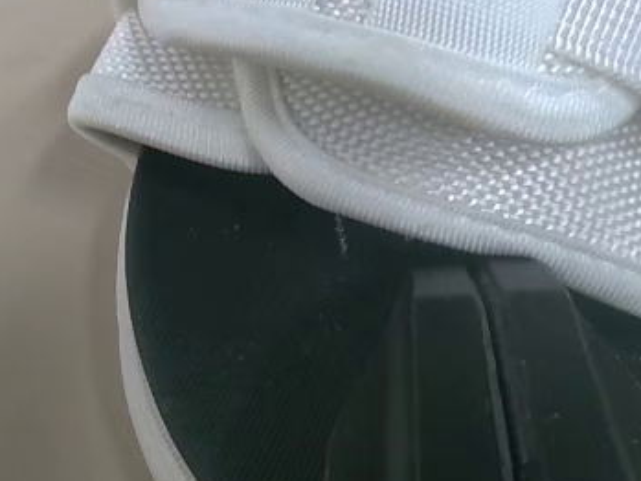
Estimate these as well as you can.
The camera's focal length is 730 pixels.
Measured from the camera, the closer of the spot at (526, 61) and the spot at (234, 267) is the spot at (526, 61).
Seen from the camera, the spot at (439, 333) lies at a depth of 74 mm.
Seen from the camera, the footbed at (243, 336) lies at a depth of 96 mm.
